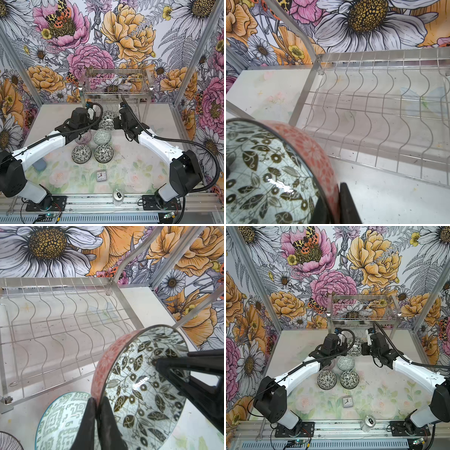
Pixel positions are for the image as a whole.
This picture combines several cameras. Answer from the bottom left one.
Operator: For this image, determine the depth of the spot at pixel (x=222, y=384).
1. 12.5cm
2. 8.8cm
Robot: 1
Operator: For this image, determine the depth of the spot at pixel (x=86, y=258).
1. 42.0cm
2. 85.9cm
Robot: 1
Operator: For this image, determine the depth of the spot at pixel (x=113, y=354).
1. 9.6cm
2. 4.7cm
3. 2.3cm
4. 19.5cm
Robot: 1
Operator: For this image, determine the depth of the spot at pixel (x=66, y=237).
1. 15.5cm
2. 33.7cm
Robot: 2
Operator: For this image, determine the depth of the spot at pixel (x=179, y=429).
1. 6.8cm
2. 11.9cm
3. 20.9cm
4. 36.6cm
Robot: 4
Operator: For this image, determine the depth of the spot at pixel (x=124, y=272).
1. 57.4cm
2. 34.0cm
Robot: 1
